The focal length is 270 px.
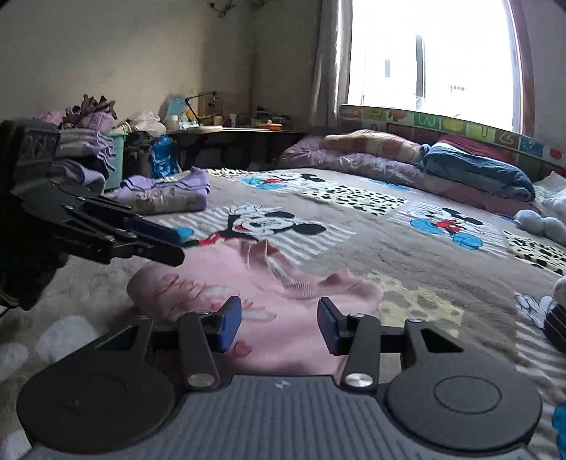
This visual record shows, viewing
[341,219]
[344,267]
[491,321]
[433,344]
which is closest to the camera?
[433,344]

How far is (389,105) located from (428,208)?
114.7 cm

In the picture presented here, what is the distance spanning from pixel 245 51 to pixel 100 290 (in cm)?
239.5

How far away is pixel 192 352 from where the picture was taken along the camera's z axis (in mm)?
65

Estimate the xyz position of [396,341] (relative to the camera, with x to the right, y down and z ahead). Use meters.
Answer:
(0.038, 0.037, 0.078)

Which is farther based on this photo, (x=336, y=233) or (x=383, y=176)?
(x=383, y=176)

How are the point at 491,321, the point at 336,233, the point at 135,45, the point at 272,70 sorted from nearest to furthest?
the point at 491,321 → the point at 336,233 → the point at 135,45 → the point at 272,70

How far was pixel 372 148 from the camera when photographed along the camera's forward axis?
127.6cm

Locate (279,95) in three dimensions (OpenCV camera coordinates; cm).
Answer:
(-2.5, -107.9, 196.8)

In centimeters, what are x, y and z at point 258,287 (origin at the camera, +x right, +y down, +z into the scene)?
(-2.2, 5.3, 24.4)

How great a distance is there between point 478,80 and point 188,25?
6.863 ft

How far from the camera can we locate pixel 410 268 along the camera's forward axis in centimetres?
35.4

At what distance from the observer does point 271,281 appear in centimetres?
26.6

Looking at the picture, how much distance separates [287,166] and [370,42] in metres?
1.12

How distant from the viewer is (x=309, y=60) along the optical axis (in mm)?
1676

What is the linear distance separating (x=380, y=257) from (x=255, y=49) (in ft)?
7.73

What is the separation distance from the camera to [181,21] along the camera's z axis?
1.48 meters

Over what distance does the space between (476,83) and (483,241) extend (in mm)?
1392

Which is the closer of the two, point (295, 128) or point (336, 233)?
point (336, 233)

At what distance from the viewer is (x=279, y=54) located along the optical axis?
1849mm

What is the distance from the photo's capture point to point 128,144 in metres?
1.23

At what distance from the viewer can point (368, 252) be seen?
39.8 cm
